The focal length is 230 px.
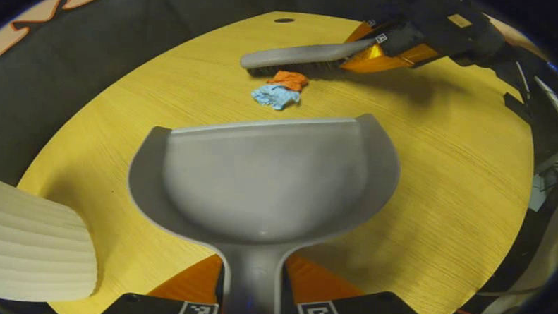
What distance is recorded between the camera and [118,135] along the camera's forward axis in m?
0.266

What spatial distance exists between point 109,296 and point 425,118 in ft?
1.376

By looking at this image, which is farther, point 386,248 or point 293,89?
point 293,89

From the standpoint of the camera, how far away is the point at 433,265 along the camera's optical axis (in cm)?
13.7

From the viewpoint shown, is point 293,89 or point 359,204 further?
point 293,89

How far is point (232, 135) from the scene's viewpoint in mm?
188

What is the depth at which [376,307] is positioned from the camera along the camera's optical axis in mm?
62

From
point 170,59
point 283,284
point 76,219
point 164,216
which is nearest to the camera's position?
point 283,284

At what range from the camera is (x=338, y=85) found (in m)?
0.256

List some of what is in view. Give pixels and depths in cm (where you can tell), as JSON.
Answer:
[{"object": "grey dustpan", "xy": [264, 179], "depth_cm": 16.5}, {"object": "yellow wooden tabletop", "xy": [440, 186], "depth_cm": 17.2}, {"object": "white ribbed garbage bin", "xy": [10, 236]}, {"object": "broom", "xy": [302, 56]}]

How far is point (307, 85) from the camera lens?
0.262 m

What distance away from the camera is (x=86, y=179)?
9.19 inches

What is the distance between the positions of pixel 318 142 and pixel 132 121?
0.869 feet

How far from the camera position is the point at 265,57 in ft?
0.825

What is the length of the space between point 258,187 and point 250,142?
0.045 meters

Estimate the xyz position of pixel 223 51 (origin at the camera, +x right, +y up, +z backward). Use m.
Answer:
(-0.087, 0.205, -0.337)

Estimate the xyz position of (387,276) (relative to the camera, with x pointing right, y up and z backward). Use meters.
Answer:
(0.090, -0.103, -0.140)

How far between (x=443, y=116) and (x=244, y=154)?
0.234 metres
